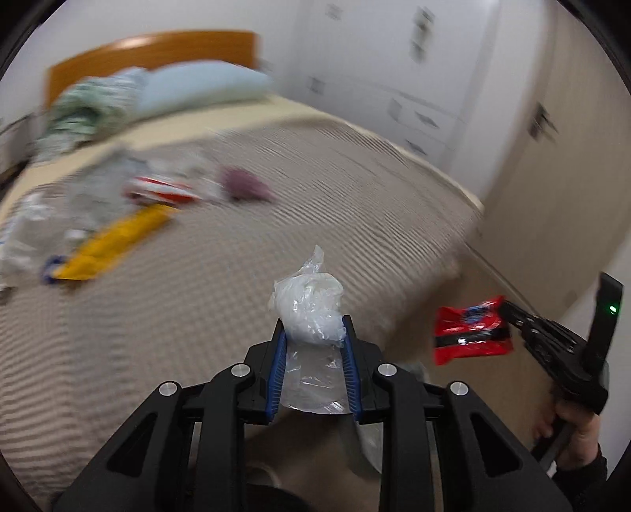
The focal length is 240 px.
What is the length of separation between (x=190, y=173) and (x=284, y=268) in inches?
13.68

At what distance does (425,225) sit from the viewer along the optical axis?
48.8 cm

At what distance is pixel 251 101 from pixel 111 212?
48.00 inches

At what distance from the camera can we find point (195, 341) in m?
0.22

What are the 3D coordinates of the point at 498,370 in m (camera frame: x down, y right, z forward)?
(0.451, 0.794, 0.737)

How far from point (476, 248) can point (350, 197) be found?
1.19m

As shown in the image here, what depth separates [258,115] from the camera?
2.997 feet

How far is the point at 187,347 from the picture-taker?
0.21m

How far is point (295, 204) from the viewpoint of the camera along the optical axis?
0.44 metres

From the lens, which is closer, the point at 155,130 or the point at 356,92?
the point at 155,130

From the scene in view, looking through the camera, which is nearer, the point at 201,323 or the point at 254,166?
the point at 201,323

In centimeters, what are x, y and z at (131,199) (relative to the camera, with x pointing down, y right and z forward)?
(-12.2, -33.5, 34.4)

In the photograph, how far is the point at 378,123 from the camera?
142.5 cm

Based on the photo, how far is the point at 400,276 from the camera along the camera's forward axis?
357mm

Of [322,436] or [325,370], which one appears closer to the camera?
[325,370]

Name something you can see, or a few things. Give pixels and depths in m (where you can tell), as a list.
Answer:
- yellow packet (114, 244): 0.256 m
- light blue pillow (205, 87): 0.916 m
- red wrapper (471, 331): 0.213 m
- crumpled clear plastic bag (308, 311)
- red-and-white wrapper (162, 189): 0.340 m
- wooden headboard (158, 51)

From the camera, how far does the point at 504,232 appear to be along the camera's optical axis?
1052mm

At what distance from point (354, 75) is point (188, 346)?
192.6 cm
